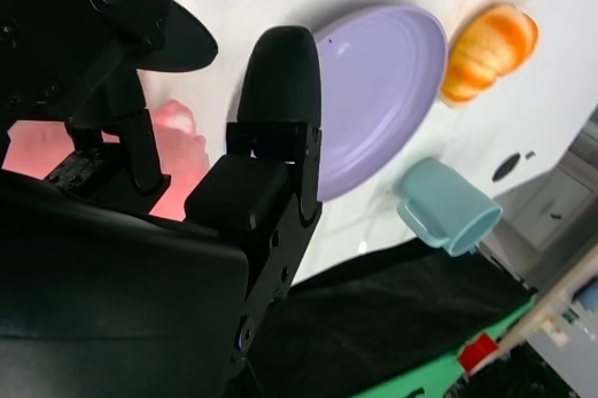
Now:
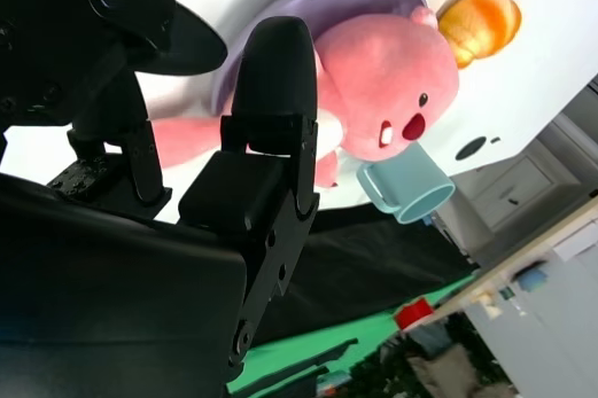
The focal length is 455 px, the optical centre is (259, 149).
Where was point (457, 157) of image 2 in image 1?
[494, 178]
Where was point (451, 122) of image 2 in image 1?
[482, 142]
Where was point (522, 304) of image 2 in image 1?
[590, 326]
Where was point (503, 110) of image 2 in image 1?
[532, 124]
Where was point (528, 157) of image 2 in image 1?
[561, 169]
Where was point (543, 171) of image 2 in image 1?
[580, 180]
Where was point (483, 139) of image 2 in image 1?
[517, 155]
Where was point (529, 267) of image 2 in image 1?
[588, 284]
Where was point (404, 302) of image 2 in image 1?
[465, 340]
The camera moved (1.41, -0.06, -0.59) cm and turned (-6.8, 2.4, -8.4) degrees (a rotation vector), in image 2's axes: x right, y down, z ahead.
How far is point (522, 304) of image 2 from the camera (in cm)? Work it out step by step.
In image 1: (590, 326)
Lens distortion: too large to triangulate
Estimated depth ≈ 225.4 cm
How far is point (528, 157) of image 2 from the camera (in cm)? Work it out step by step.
In image 1: (561, 169)
Lens distortion: small
Corrected for the turn = (561, 169) rotated by (6.8, -2.4, 8.4) degrees = (531, 157)
Parallax in x = 531 - 528 = 3 px, too small to triangulate
Estimated depth ≈ 188.0 cm
